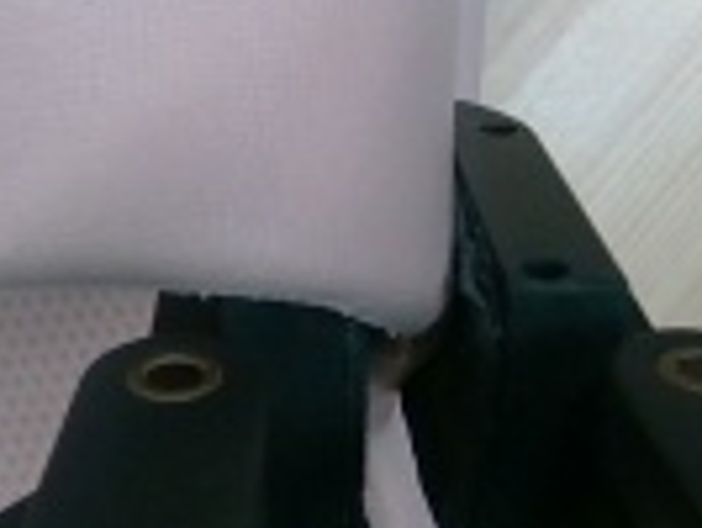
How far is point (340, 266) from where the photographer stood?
0.095m

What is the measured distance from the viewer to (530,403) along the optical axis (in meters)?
0.088

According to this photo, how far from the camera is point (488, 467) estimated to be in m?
0.088

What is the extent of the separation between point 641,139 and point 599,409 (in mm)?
188

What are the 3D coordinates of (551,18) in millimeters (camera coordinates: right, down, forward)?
(44, -54, 253)

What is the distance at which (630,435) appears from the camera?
0.253 feet

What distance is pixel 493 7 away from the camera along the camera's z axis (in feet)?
0.820

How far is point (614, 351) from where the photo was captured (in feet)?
0.281

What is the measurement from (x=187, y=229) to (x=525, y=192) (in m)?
0.034

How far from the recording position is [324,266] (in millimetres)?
94

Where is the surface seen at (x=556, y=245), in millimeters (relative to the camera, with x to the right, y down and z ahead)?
(17, -2, 96)

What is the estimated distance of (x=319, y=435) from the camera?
8.9 centimetres

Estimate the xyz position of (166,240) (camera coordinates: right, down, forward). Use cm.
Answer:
(-1.5, -0.2, 9.1)

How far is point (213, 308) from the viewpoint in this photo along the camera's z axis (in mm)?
94
